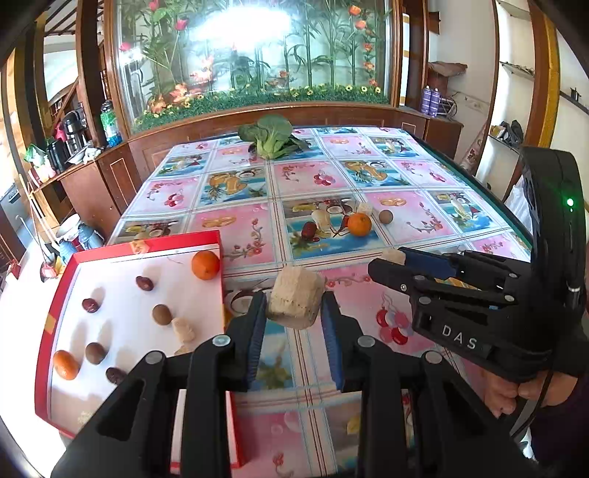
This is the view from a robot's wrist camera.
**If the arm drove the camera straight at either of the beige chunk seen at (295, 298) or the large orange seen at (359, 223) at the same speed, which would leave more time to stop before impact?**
The large orange

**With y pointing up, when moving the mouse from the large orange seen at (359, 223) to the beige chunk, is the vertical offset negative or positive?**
Negative

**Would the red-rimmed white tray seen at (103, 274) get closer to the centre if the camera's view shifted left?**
Yes

